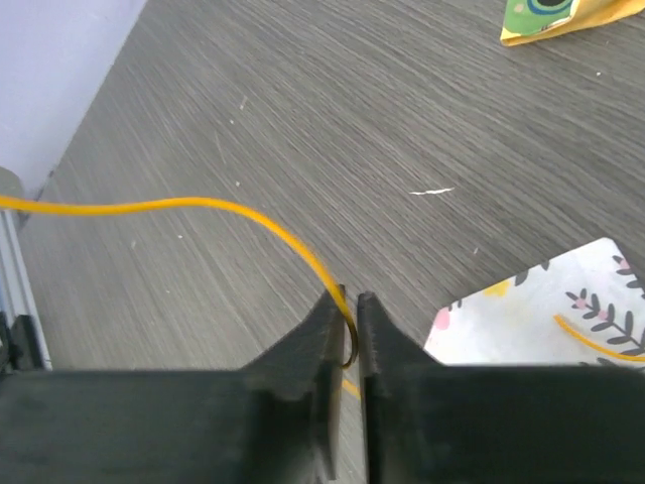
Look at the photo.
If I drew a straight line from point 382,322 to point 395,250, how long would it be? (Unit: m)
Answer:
Estimated: 0.135 meters.
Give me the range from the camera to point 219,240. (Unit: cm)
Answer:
Depth: 33.7 centimeters.
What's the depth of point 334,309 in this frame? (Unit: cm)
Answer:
Roughly 12.2 centimeters from the viewpoint.
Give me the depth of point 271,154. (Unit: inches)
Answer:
I'd estimate 12.6 inches.
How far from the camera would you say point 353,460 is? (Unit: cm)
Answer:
Estimated at 23.2 centimeters.
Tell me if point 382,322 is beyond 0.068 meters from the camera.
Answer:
yes
